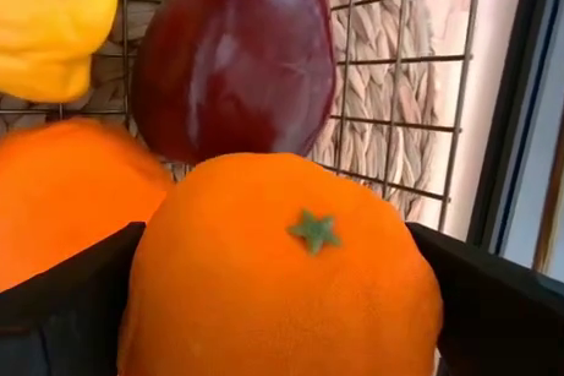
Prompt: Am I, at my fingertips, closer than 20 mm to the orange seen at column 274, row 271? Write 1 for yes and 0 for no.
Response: 0

